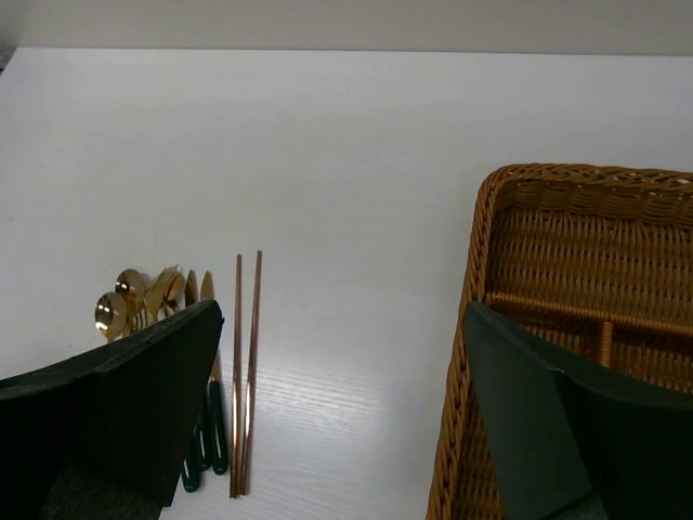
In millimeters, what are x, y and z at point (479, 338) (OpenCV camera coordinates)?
(38, 25, 130)

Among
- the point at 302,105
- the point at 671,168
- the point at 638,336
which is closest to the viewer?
the point at 638,336

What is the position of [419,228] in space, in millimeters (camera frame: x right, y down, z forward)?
(64, -29, 428)

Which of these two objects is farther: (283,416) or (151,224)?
(151,224)

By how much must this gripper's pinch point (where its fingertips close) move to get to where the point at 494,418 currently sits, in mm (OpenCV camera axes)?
(43, 25, -34)

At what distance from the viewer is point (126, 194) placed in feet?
1.673

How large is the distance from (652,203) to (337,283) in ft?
0.945

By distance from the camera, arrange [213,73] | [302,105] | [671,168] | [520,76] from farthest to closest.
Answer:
[213,73] → [302,105] → [520,76] → [671,168]

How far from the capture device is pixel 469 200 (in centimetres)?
42.9

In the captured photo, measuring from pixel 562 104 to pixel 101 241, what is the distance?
0.539m

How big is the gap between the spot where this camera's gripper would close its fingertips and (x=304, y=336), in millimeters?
268

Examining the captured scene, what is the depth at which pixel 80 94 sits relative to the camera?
59.2 centimetres

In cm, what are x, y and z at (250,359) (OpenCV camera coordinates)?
(-10.1, 9.8, 40.6)

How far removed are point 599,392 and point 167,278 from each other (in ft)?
1.451

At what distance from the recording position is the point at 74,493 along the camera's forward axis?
7.5cm

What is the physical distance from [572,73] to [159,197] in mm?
490

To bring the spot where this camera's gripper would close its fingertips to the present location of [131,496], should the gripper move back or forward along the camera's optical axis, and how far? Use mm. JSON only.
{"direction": "back", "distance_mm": 57}

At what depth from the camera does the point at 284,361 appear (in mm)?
402

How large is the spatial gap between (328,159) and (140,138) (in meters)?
0.258

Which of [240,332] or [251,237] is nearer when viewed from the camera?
[240,332]

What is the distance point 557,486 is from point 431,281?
329 mm

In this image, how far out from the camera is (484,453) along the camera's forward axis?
1.110 ft

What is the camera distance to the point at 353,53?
530 millimetres

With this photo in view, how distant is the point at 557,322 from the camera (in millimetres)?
346

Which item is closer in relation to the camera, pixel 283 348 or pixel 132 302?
pixel 283 348

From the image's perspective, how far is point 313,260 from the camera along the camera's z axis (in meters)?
0.435

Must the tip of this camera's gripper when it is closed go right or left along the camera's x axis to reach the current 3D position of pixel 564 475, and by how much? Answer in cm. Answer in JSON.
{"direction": "right", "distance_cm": 4.4}
